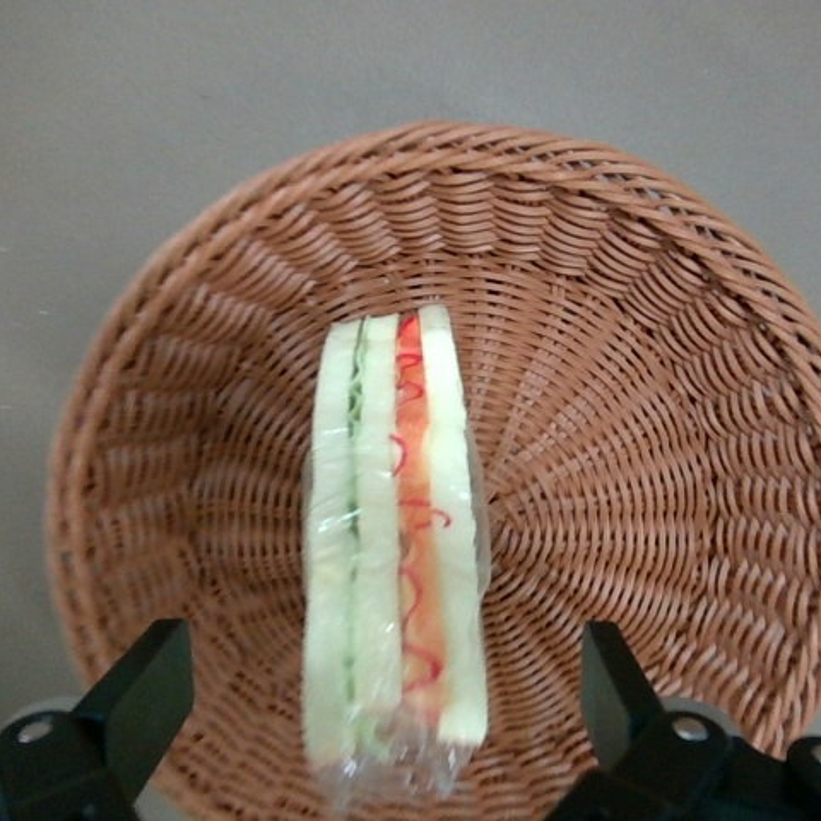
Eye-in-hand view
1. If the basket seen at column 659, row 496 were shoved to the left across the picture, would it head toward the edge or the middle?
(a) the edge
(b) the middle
(b)
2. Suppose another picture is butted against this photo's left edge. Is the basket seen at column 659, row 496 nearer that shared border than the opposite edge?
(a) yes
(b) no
(b)
